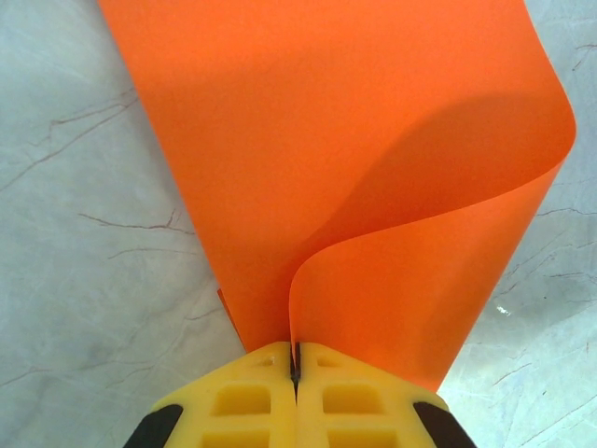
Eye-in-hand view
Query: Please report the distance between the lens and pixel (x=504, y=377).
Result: Roughly 13.1 cm.
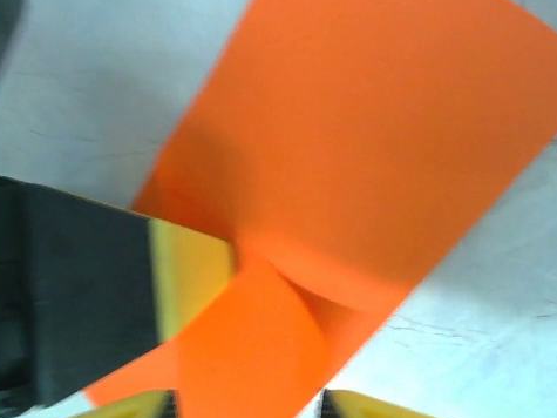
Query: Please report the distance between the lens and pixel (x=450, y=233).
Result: Roughly 14.2 cm.
